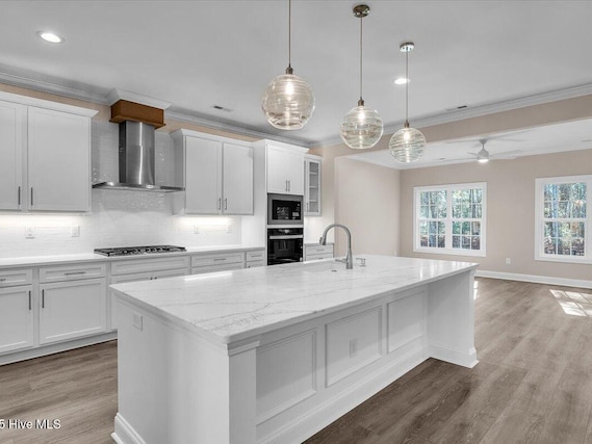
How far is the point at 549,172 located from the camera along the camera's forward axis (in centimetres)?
666

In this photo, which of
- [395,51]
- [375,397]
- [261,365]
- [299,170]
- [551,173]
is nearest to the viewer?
[261,365]

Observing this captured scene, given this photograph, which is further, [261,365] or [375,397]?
[375,397]

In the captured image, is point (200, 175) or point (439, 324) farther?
point (200, 175)

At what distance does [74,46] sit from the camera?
2.90 meters

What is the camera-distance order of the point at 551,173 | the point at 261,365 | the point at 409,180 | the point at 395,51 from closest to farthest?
1. the point at 261,365
2. the point at 395,51
3. the point at 551,173
4. the point at 409,180

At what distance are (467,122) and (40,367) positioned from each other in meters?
5.35

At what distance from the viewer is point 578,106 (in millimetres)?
3787

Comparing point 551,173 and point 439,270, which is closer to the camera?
point 439,270

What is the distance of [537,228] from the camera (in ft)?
22.4

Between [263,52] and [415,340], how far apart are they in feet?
9.23

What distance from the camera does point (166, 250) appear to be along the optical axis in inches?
163

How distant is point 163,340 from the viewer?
162 cm

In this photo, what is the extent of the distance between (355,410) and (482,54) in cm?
303

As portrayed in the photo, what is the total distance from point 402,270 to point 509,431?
1.14 m

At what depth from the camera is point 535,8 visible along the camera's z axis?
2.38 m

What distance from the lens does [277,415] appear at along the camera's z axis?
1.86 m

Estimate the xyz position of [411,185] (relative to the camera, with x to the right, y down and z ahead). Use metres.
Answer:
(2.86, -0.90, 8.69)

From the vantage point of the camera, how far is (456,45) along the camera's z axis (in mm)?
2867

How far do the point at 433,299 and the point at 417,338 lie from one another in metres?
0.38

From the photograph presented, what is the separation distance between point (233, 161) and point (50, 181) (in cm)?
218

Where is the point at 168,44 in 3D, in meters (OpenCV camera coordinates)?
(-1.05, -1.46, 2.89)

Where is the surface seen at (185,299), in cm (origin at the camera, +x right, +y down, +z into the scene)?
(-52, 37, 168)
